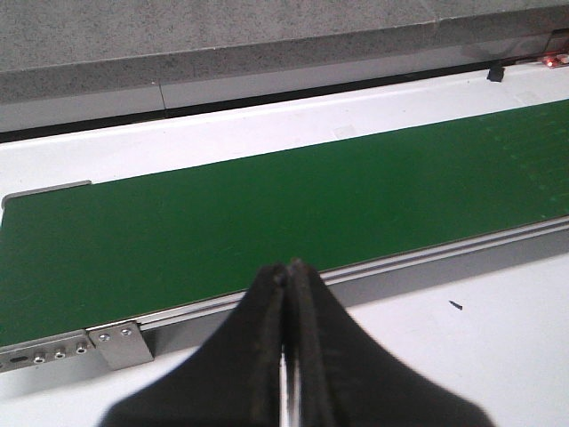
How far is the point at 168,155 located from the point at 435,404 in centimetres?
52.2

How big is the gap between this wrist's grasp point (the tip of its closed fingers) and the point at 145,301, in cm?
24.6

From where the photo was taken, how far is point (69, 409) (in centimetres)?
34.8

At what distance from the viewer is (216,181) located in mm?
421

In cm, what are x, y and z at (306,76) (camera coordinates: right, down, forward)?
(2.9, -16.4, 60.5)

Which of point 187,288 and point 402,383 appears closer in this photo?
point 402,383

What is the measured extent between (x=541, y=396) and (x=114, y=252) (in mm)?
369

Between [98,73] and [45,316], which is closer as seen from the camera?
[45,316]

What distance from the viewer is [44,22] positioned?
0.564 meters

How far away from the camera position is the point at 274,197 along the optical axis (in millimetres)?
407

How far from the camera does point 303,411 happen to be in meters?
0.075

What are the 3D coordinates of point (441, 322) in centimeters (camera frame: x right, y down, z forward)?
(14.2, 11.6, 40.2)

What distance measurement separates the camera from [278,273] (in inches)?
4.13

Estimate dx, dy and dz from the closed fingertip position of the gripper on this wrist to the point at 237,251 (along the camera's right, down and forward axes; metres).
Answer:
(-0.039, 0.014, 0.250)

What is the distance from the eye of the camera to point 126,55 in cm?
51.5

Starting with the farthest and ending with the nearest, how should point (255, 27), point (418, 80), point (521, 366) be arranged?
point (418, 80) > point (255, 27) > point (521, 366)

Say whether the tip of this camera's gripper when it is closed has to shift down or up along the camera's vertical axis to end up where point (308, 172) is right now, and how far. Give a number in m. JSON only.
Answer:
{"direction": "up", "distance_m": 0.056}

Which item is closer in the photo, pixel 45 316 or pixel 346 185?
pixel 45 316

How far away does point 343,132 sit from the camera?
0.577 meters

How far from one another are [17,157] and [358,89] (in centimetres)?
45.8

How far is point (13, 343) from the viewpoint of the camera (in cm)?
31.0

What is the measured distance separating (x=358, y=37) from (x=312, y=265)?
0.341 metres

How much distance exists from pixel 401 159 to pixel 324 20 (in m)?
0.245

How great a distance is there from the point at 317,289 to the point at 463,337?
0.349 meters

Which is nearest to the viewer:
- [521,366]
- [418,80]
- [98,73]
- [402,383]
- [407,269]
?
[402,383]

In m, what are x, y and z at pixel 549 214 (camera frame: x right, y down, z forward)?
(0.236, 0.017, 0.395)

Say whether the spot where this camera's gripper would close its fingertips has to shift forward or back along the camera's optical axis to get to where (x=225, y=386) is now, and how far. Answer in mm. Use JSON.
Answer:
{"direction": "back", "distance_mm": 57}
